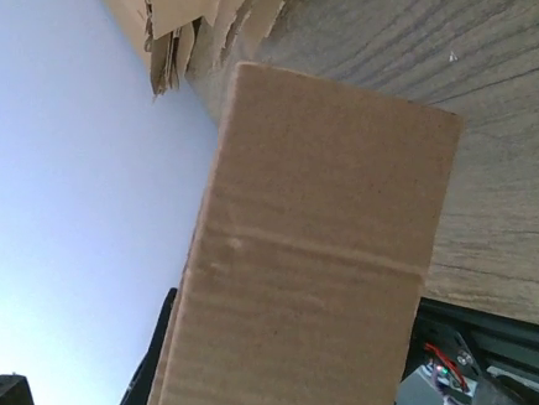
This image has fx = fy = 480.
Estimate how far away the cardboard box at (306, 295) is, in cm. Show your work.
Actual span ≈ 5.0 cm
Endpoints: (187, 264), (410, 322)
Span in pixels = sqrt((410 - 187)^2 + (322 - 264)^2) = 230 px
Distance = focal length * actual span / span in pixels = 480 * 5.0 / 230 = 10.4 cm
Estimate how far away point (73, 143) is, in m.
0.731
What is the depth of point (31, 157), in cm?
71.5
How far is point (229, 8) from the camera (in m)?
0.362
